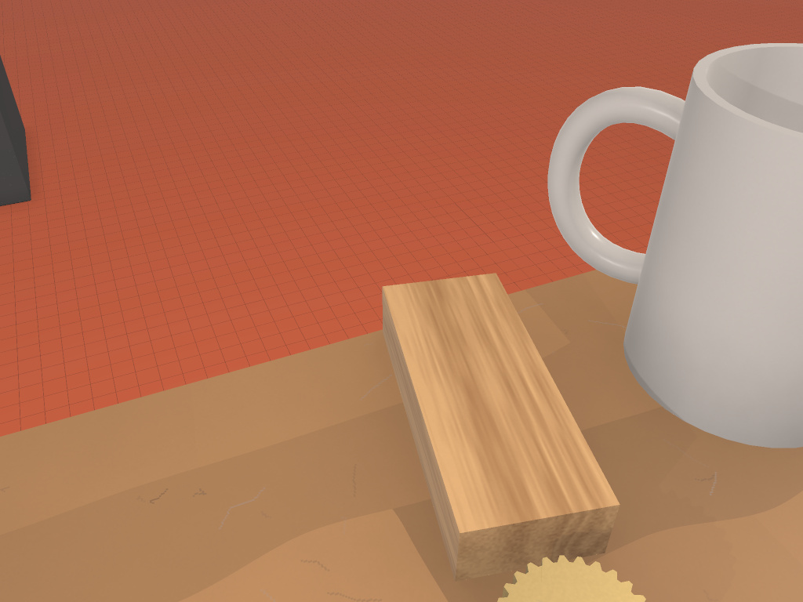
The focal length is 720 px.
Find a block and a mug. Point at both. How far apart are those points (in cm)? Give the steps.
Block: pixel (492, 430), depth ≈ 17.9 cm
Mug: pixel (710, 242), depth ≈ 17.9 cm
Difference in the image plane ≈ 7.1 cm
Depth difference = 17.9 - 17.9 = 0.0 cm
Total distance = sqrt(difference in the image plane^2 + depth difference^2) = sqrt(7.1^2 + 0.0^2) = 7.1 cm
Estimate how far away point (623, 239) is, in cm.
195.6
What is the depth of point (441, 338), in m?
0.21
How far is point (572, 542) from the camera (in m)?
0.17
